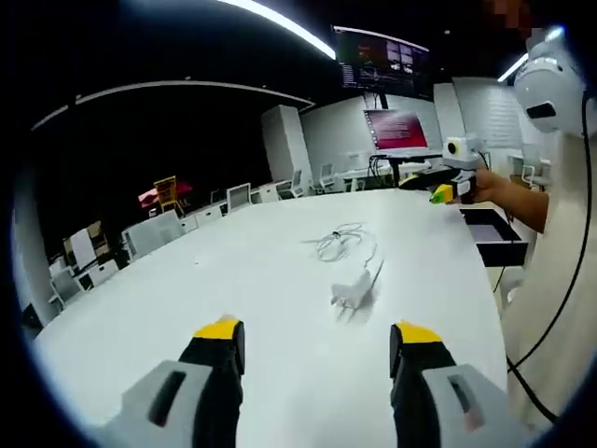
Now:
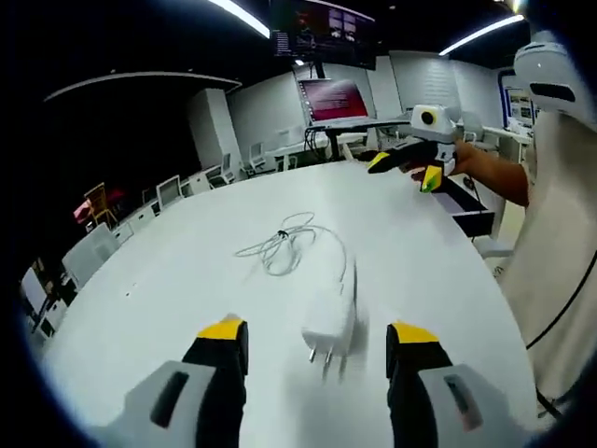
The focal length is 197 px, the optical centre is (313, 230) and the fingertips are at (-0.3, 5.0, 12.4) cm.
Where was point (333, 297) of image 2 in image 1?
[357, 266]
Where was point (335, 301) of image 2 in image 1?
[357, 270]
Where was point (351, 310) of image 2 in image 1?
[368, 277]
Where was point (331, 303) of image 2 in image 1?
[354, 271]
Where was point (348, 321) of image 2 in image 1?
[362, 281]
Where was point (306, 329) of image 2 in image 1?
[333, 283]
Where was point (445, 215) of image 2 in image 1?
[469, 237]
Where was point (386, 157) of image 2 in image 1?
[415, 178]
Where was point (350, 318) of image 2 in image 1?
[365, 281]
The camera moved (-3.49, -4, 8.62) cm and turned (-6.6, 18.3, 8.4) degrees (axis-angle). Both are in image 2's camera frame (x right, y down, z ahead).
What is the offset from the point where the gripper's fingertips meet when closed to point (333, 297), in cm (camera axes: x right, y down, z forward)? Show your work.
In image 1: (357, 266)
Lens distortion: small
Corrected for the turn = (357, 266) rotated by (6.6, -18.3, -8.4) degrees = (296, 240)
Disparity in y = 240 - 297 = -57 px
Pixels from centre = 240 - 230 = 10 px
Depth = (focal length * move down - pixels from centre * move ahead) / disparity = (197 * (-4) - 10 * 8.62) / (-57) = (-788 - 86.2) / (-57) = -874.2 / (-57) = 15.3 cm
Right of the camera ~ 1.7 cm
Down from the camera ~ 5.4 cm
Offset = (right, down, depth) - fingertips = (1.7, 5.4, 15.3) - (-0.3, 5.0, 12.4) = (2.0, 0.4, 2.9) cm
Between the fingers? no
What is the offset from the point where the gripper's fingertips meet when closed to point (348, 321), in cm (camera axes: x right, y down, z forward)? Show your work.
In image 1: (362, 281)
Lens distortion: too large to triangulate
Estimated depth ~ 13.4 cm
Right of the camera ~ 2.6 cm
Down from the camera ~ 6.7 cm
Offset = (right, down, depth) - fingertips = (2.6, 6.7, 13.4) - (-0.3, 5.0, 12.4) = (2.9, 1.7, 1.0) cm
Between the fingers? maybe
